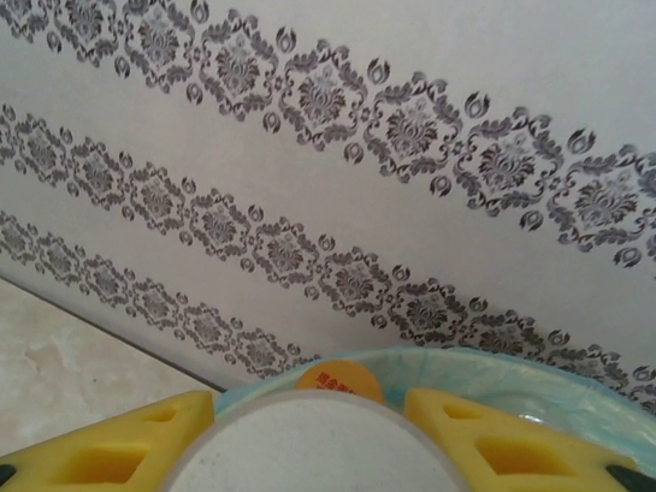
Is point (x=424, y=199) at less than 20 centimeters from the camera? No.
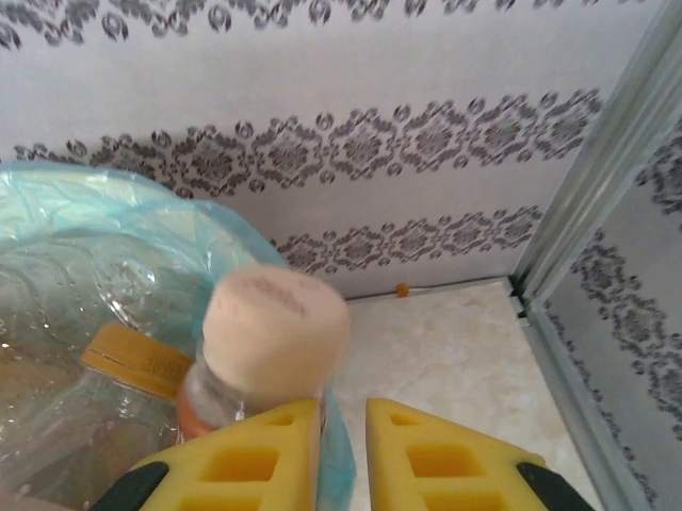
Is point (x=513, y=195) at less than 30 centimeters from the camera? No.
